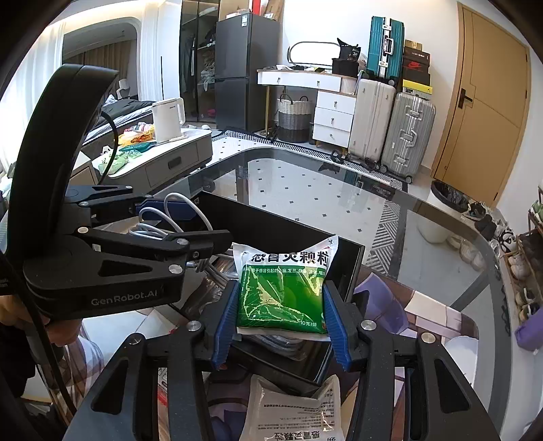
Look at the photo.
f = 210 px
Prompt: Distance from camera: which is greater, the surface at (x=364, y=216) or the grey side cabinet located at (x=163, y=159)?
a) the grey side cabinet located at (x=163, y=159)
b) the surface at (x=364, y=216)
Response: a

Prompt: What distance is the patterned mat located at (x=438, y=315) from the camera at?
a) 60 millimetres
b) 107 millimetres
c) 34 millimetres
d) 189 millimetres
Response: d

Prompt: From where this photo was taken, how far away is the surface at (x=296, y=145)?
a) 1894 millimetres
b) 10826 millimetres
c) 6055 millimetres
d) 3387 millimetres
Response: a

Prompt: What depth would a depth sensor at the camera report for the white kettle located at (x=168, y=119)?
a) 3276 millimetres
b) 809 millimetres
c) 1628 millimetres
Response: b

